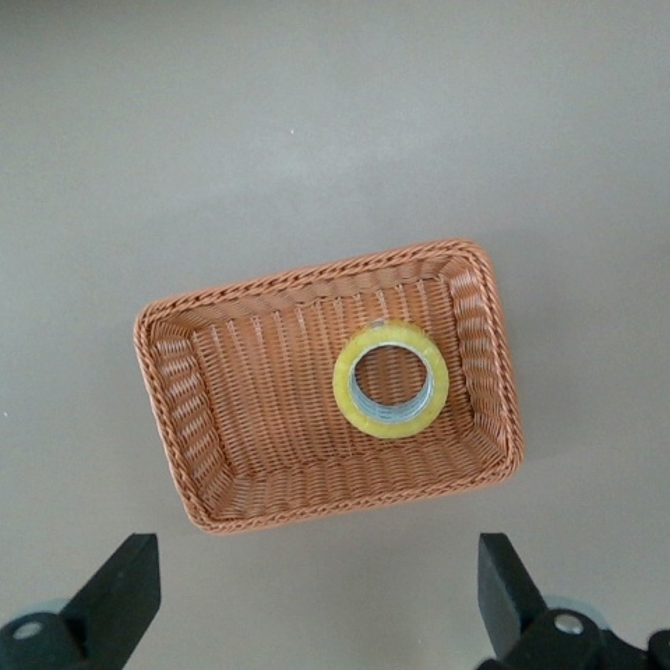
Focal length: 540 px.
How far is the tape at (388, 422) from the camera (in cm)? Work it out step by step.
True size ≈ 11.6 cm
Edge pixels: (390, 320), (390, 437)
Size in the image = 437 − 320 = 117 px
Distance = focal length × true size ÷ size in the image = 540 × 11.6 ÷ 117 = 53.5 cm
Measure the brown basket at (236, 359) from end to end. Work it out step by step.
True size ≈ 33.8 cm
Edge pixels: (157, 425), (507, 353)
Size in the image = √((507 − 157)² + (425 − 353)²) = 357 px
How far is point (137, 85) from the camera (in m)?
0.529
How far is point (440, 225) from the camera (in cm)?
54.7
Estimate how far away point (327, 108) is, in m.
0.530
